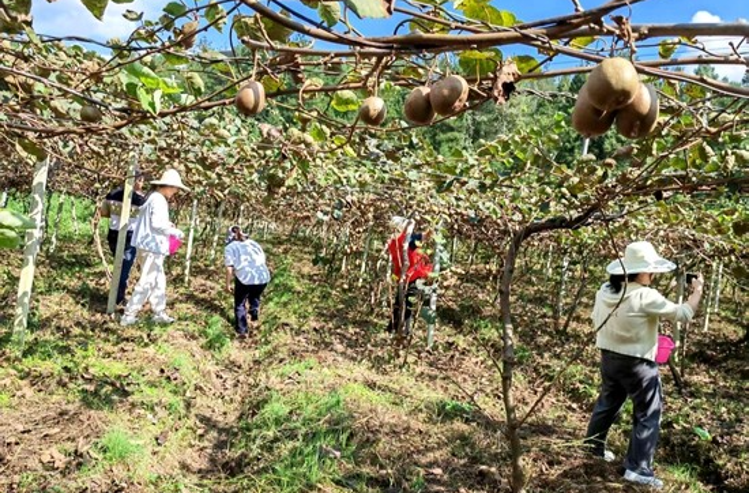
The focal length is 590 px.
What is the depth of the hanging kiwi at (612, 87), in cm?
95.9
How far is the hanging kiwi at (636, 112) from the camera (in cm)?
104.4
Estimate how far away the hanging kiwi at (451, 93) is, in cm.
121.9
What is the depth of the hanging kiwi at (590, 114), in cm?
107.5
